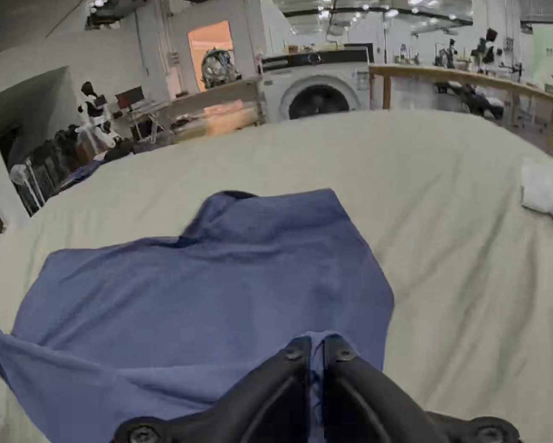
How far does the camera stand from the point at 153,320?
0.238 m

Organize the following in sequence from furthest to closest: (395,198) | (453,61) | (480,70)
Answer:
1. (453,61)
2. (480,70)
3. (395,198)

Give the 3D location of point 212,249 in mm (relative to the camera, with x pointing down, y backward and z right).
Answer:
(35, -305, -84)

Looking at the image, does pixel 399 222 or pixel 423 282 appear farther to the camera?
pixel 399 222

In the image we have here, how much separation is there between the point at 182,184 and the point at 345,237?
1.330 feet

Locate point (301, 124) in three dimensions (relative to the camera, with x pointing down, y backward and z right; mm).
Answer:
(-325, -761, 74)

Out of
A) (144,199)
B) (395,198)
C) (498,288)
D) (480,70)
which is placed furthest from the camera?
(480,70)

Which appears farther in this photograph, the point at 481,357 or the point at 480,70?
the point at 480,70

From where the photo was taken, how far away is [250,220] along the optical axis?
30.8 centimetres

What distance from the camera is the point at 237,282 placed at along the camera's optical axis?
0.840 ft

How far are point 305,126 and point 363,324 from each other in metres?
0.666

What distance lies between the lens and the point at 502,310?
145 millimetres

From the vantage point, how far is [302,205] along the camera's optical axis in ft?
1.010

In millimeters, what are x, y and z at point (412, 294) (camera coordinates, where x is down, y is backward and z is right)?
(69, -196, 128)

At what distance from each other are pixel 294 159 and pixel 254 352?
40.5 centimetres

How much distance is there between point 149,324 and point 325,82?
134.8 centimetres

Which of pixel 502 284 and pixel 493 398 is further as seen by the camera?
pixel 502 284

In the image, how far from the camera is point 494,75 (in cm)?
221.7

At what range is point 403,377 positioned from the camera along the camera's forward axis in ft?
0.459

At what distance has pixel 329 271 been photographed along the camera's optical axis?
0.237 meters

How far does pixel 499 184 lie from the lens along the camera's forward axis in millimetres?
295

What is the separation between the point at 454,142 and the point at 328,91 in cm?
94.1

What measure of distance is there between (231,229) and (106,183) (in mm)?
729
